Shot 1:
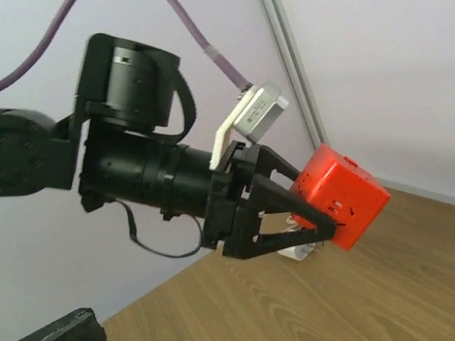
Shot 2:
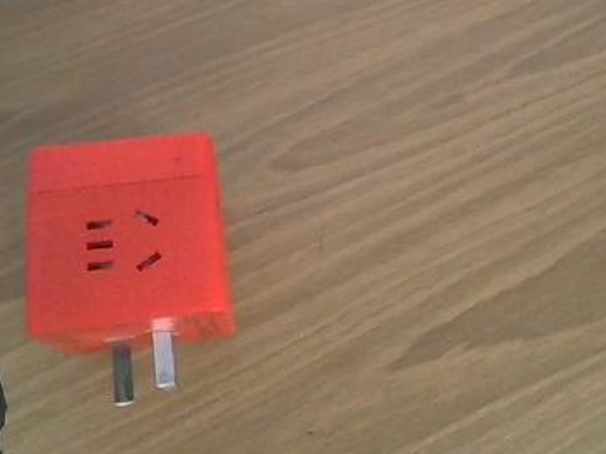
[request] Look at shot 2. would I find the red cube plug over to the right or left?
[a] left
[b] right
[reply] [a] left
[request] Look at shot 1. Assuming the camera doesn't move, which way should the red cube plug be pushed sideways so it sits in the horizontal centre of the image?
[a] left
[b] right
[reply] [a] left
